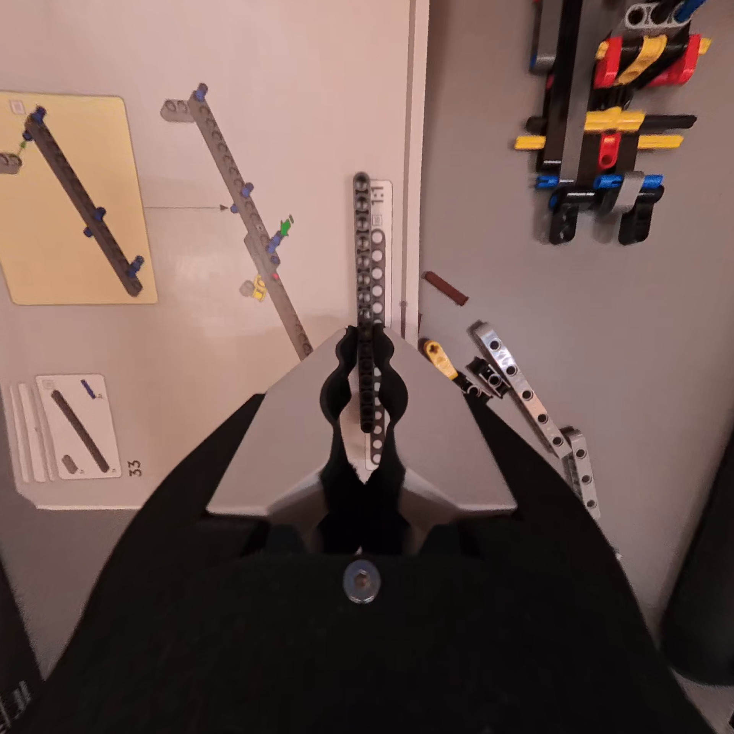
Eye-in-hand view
- how far apart the surface at (502, 471) and the surface at (128, 204)
- 179 millimeters
- How far does the surface at (46, 148) lie from the point of view of this shot?
- 129 millimeters
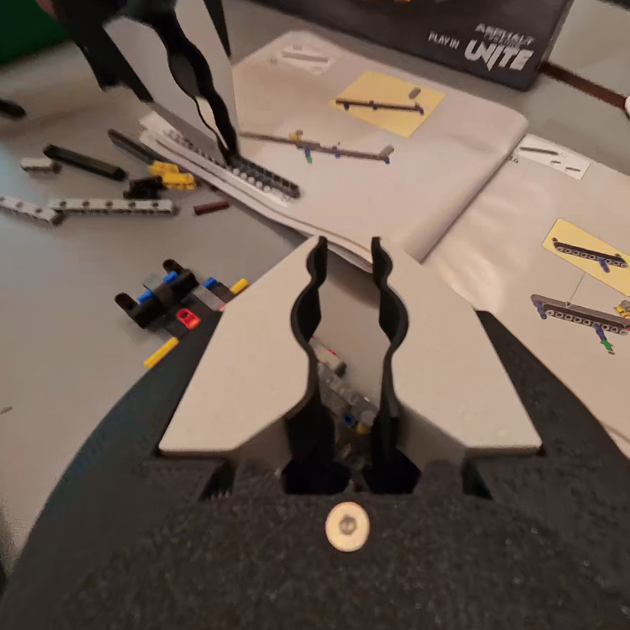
- how far apart the surface at (419, 3) and the surface at (612, 242)
- 261 millimeters
- How far does the surface at (419, 3) lie from the point of view of this shot?
- 284 millimeters
